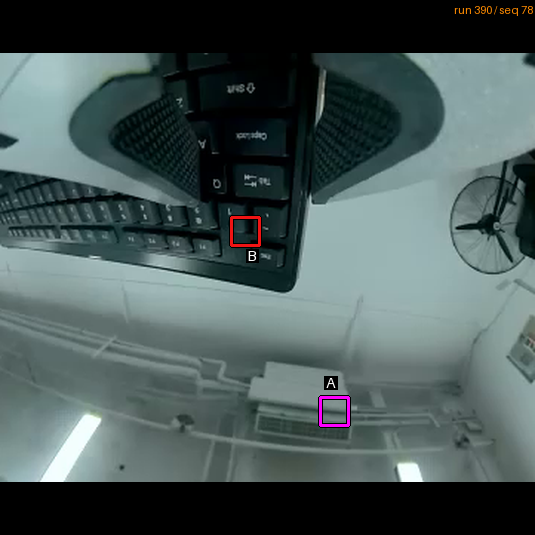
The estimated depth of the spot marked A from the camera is 1.7 m.
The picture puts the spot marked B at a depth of 0.1 m.
